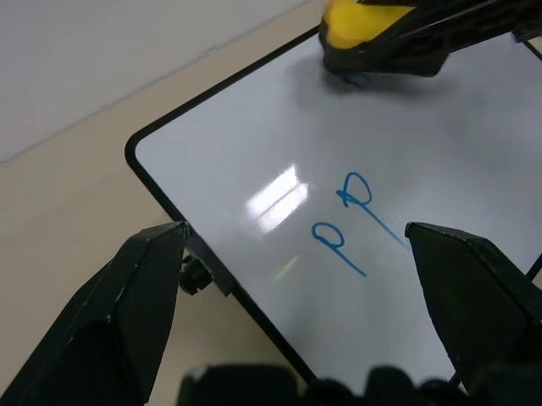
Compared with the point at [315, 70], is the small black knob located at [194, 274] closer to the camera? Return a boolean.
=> True
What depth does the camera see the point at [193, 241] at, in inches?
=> 6.2 in.
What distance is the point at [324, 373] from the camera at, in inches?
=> 6.0 in.
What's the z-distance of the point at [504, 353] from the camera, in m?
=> 0.064 m.
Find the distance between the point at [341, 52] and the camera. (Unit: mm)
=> 161 mm.
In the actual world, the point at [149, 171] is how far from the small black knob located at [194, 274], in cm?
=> 5.6 cm.
